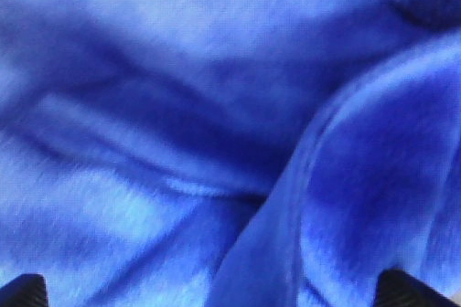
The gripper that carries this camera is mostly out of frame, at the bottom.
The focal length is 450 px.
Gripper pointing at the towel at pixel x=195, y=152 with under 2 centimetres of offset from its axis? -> No
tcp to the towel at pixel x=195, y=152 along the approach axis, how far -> I'd say 3.6 centimetres.
